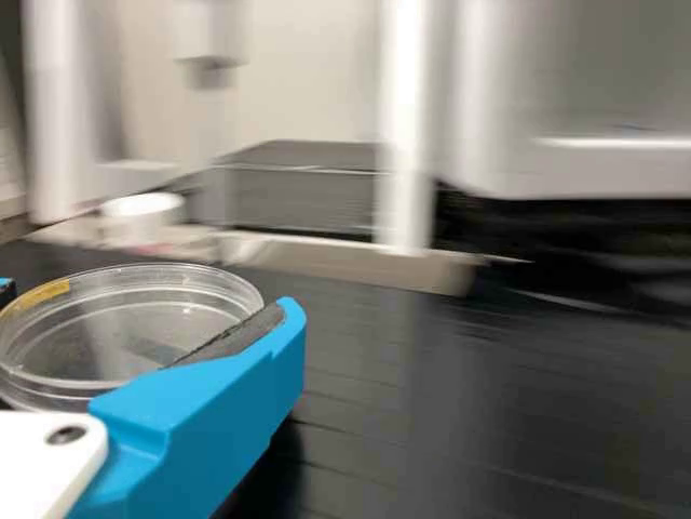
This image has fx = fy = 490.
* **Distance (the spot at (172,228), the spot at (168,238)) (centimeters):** 0.8
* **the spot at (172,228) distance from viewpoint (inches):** 14.1
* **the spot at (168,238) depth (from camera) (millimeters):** 357
